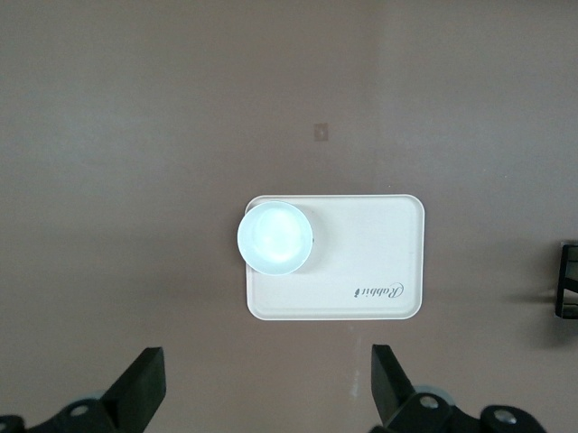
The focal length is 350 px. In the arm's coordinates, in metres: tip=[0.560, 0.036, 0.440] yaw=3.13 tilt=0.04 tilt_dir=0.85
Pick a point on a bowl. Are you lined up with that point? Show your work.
Bowl: pixel (275, 234)
Spot straight below the gripper: (292, 227)
Error right in the image: about -0.029 m
Error up in the image: about -0.010 m
Image right, in the arm's axes = (cos(yaw), sin(yaw)) = (cos(3.13), sin(3.13)) = (-1.000, 0.012)
Image up, in the arm's axes = (-sin(yaw), cos(yaw)) = (-0.012, -1.000)
Move = error right * image right + error up * image up = -0.029 * (-1.000, 0.012) + (-0.010) * (-0.012, -1.000) = (0.029, 0.010) m
New position = tip + move = (0.560, 0.036) + (0.029, 0.010) = (0.589, 0.046) m
Length of the move = sqrt(0.029^2 + 0.010^2) = 0.031 m
Lined up (within 0.02 m)? 0.031 >= 0.02, so no
